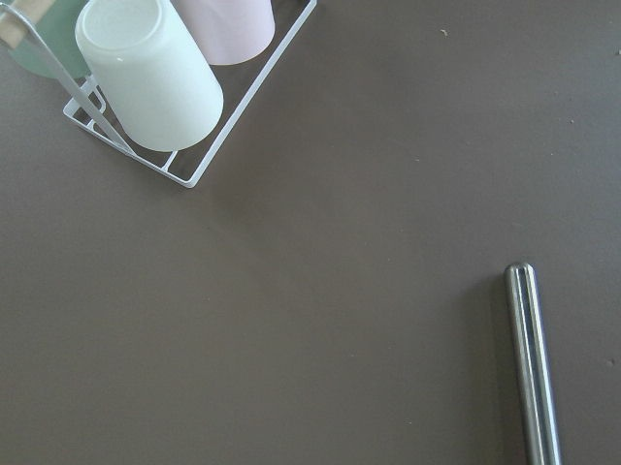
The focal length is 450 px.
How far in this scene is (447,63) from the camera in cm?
43.9

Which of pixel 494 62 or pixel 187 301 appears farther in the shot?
pixel 494 62

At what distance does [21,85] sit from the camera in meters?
0.420

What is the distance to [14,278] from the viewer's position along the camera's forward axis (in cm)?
37.9

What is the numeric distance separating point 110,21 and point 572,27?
0.436 metres

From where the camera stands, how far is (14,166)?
15.83 inches

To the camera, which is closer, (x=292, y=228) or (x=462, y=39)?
(x=292, y=228)

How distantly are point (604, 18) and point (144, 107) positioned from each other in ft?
1.517

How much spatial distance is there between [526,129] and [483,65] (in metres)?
0.076

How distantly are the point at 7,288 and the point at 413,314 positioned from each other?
0.343 meters

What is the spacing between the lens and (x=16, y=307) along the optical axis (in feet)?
1.228

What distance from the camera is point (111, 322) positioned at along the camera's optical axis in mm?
374

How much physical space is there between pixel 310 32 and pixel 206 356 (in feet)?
1.044

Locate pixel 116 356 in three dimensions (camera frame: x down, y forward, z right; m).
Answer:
(0.099, 0.368, -0.158)

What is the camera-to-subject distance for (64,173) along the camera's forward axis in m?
0.402

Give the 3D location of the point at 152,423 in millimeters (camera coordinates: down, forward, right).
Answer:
(150, 357, -125)

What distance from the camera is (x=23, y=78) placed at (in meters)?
0.421

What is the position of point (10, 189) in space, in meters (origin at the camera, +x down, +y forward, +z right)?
(-0.041, 0.397, -0.266)

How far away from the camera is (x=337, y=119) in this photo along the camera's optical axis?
0.422 metres

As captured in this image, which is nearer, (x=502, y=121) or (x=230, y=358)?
(x=230, y=358)

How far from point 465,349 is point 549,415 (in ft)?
0.251
